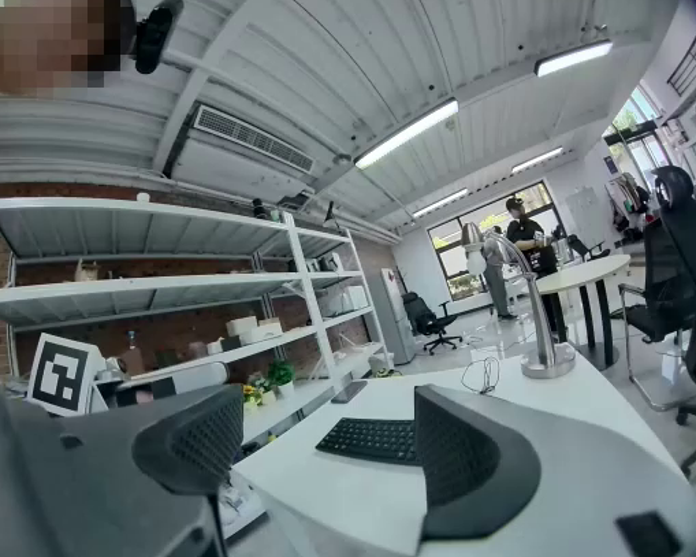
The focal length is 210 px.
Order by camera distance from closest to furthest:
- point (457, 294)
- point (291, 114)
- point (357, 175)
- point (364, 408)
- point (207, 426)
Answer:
1. point (207, 426)
2. point (364, 408)
3. point (291, 114)
4. point (357, 175)
5. point (457, 294)

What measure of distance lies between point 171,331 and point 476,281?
20.209ft

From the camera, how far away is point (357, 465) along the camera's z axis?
336 mm

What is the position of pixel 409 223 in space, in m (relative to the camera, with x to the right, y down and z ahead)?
(1.743, -1.535, 5.681)

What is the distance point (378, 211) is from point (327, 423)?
429.0 cm

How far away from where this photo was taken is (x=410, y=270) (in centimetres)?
581.1

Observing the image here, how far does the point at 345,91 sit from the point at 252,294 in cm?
206.7

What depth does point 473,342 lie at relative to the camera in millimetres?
2849

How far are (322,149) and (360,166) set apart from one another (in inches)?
21.26

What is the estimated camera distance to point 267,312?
6.010 ft

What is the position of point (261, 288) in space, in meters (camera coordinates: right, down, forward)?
(-0.668, 0.074, 1.519)

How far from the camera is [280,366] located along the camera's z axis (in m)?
1.283

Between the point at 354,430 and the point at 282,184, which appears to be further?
the point at 282,184

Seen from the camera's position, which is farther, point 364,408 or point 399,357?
point 399,357

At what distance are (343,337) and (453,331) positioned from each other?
2415mm

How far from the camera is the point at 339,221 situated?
11.346ft

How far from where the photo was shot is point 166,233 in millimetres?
1028

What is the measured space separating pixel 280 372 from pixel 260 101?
2178 millimetres

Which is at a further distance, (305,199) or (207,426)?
(305,199)

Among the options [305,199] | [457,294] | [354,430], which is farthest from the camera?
[457,294]

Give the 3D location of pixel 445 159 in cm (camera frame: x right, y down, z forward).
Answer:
(167.9, -201.3, 313.1)

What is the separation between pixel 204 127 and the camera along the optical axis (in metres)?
1.111

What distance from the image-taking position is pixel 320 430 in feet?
1.688
